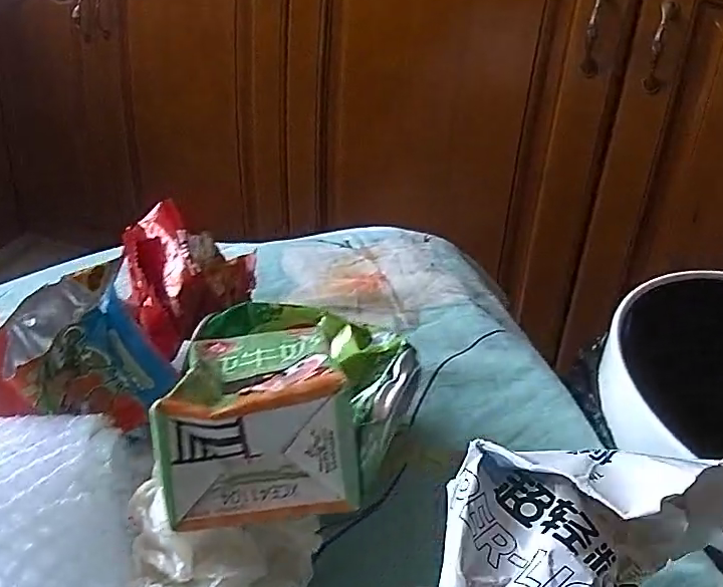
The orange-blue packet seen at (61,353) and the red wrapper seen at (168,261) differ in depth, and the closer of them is the orange-blue packet.
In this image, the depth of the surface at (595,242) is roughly 73.7 cm.
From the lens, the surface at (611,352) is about 26.4 cm away.
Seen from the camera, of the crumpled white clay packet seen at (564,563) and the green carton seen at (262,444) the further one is the green carton.
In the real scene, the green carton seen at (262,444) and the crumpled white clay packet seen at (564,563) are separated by 7.0 cm, point to point.
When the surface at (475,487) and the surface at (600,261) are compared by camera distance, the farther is the surface at (600,261).
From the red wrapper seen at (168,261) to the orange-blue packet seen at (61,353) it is 8.2 cm.
